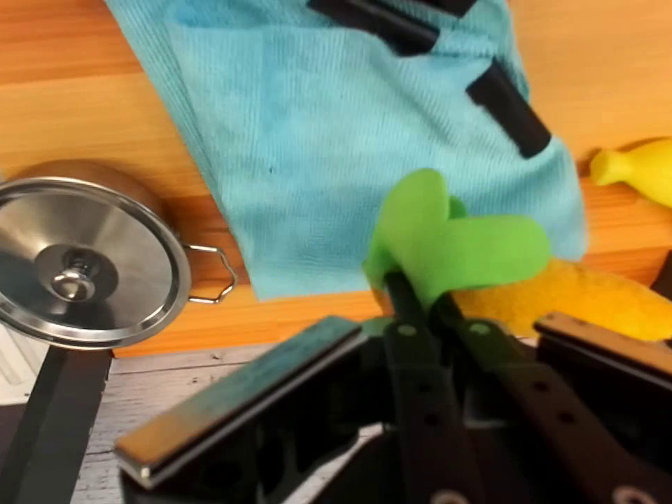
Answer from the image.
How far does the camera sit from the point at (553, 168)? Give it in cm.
23.2 cm.
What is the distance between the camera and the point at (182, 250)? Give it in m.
0.230 m.
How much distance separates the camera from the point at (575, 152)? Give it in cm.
23.3 cm.
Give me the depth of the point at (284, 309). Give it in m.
0.286 m.
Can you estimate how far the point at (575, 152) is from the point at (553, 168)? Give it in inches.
0.5 in.
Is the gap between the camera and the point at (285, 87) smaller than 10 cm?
No.
